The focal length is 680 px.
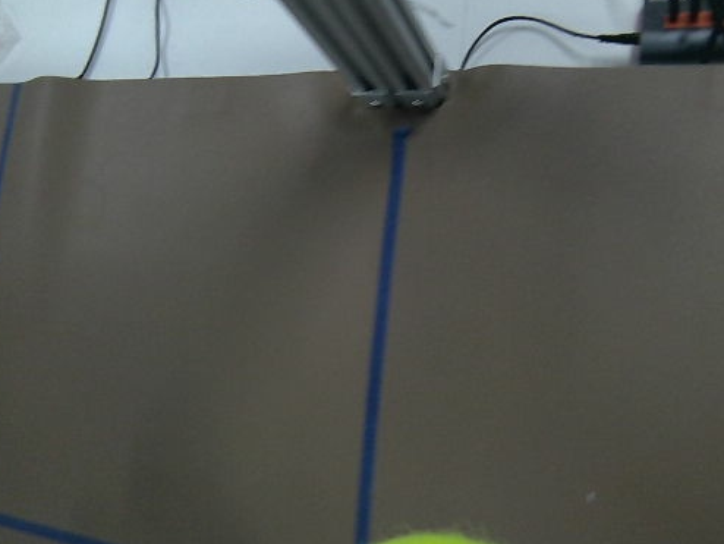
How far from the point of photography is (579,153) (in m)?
0.456

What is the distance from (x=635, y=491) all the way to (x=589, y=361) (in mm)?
82

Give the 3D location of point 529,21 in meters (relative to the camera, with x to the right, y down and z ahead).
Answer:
(0.138, -0.206, 0.557)

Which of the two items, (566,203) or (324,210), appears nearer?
(566,203)

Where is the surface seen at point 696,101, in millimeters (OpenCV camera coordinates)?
(218, -111, 438)

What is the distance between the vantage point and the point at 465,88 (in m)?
0.493

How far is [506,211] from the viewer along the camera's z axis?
0.465 metres

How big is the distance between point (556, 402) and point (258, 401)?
0.213 m

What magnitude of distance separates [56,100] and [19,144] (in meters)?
0.053

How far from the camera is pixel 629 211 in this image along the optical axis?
0.437m

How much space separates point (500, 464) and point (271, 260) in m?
0.224

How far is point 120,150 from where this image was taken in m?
0.592

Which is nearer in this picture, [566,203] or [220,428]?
[566,203]

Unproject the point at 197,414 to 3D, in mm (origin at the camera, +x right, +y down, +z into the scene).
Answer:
(-125, 108, 514)

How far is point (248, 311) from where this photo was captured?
51.7cm

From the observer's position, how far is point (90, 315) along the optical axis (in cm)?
56.6

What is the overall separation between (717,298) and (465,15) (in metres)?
0.316

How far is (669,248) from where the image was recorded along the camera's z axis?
42.5 cm

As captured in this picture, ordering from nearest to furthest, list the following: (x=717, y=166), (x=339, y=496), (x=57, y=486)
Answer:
(x=717, y=166)
(x=339, y=496)
(x=57, y=486)

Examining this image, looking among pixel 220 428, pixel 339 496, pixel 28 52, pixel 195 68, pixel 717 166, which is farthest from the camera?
pixel 28 52

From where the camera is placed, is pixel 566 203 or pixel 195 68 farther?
pixel 195 68

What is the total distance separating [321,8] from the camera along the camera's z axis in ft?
1.269

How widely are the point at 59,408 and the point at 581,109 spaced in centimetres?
46.7
